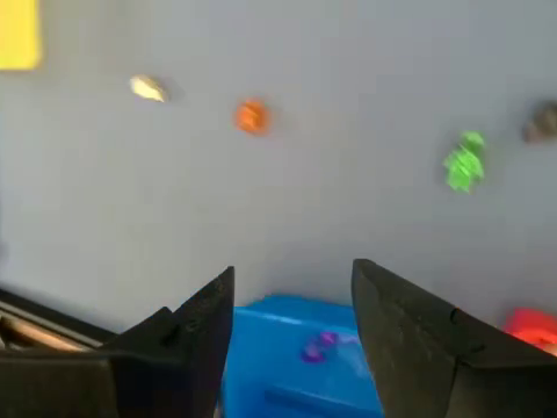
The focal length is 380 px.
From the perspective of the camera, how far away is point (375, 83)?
25.5 centimetres

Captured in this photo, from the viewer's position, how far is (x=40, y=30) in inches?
13.10

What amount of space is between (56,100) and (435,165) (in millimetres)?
340

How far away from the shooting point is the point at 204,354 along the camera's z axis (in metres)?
0.068

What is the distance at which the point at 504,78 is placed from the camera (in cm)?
23.2

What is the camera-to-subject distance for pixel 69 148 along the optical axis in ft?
1.167

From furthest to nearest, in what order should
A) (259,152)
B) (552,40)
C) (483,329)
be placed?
(259,152), (552,40), (483,329)

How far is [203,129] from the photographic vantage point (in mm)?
304

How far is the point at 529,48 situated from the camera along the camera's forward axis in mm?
225

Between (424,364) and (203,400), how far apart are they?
0.135ft

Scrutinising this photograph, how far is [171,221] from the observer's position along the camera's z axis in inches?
13.24

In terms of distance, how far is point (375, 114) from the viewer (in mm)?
260

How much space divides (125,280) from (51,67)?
0.218 metres

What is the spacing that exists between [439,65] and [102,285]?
14.31 inches

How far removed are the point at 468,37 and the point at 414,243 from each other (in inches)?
5.24

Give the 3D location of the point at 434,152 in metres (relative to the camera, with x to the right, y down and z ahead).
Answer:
(0.101, -0.037, 0.254)

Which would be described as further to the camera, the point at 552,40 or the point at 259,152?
the point at 259,152

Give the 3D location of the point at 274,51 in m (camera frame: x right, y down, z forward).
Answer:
(-0.004, -0.113, 0.271)

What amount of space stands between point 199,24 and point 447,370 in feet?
0.957

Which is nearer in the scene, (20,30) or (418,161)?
(418,161)

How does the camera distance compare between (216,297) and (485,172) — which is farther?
(485,172)

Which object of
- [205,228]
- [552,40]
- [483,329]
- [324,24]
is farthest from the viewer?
[205,228]

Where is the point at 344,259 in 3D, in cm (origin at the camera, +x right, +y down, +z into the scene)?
(4.9, 3.9, 29.1)
